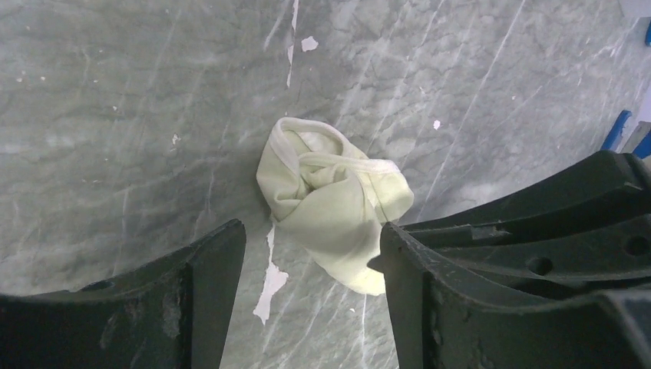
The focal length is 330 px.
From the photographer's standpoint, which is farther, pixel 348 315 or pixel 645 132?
pixel 645 132

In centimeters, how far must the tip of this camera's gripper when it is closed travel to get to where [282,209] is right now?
1.6

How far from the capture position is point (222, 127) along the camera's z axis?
142mm

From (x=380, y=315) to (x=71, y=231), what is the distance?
211 mm

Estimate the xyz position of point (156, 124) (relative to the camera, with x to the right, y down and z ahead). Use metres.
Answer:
(-0.064, -0.024, 0.127)

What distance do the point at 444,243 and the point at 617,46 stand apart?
377 millimetres

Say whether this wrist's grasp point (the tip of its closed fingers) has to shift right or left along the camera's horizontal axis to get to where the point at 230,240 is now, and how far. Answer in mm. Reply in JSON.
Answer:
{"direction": "left", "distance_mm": 29}

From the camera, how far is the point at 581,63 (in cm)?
32.6

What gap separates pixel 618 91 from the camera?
1.358ft

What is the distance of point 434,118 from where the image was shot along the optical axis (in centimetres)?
22.1

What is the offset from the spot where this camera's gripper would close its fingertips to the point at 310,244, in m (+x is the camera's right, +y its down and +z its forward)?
(-0.001, 0.011, 0.013)

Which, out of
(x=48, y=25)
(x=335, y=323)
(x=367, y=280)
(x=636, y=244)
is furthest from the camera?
(x=335, y=323)

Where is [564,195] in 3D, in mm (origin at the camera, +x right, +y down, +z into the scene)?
(111, 4, 152)

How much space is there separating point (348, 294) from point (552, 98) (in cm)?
27.1

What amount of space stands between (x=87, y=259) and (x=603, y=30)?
1.530ft

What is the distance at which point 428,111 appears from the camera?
0.215 metres

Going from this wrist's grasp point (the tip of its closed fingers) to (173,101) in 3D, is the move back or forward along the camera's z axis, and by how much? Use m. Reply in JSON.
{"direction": "back", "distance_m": 0.022}

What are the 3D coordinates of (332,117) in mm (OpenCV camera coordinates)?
(4, -36, 173)

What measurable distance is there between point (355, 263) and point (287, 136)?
2.92 inches

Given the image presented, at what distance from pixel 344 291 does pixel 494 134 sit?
176mm

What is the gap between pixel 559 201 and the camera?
0.152 metres

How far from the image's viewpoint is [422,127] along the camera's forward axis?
21.7 cm

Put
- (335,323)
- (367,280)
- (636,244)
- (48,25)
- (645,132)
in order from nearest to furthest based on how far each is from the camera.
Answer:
(48,25), (636,244), (367,280), (335,323), (645,132)

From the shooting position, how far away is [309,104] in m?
0.163

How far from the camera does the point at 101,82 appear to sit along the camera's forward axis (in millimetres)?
113

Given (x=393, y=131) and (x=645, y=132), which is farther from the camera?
(x=645, y=132)

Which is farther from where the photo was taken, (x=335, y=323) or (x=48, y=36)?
(x=335, y=323)
